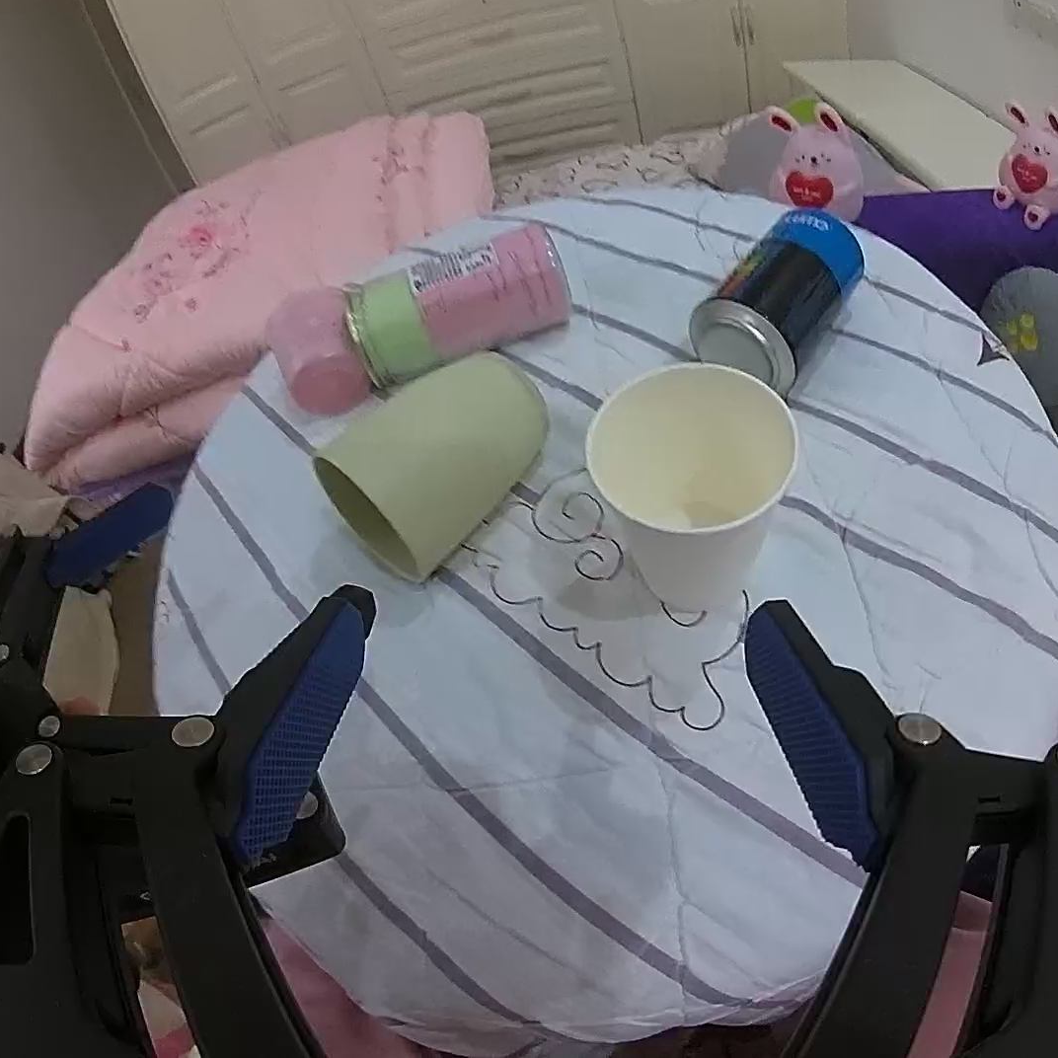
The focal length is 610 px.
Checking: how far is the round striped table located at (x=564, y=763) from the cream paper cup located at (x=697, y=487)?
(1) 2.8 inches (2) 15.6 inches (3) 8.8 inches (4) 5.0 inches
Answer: (4)
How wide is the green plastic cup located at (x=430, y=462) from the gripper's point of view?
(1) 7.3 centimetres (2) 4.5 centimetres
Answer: (1)
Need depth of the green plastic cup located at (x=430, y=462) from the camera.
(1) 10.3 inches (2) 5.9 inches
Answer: (1)
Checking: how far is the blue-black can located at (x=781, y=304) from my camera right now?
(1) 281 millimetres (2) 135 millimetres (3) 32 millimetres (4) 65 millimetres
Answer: (1)
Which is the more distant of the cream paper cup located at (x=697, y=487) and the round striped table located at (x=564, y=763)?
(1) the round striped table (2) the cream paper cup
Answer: (2)
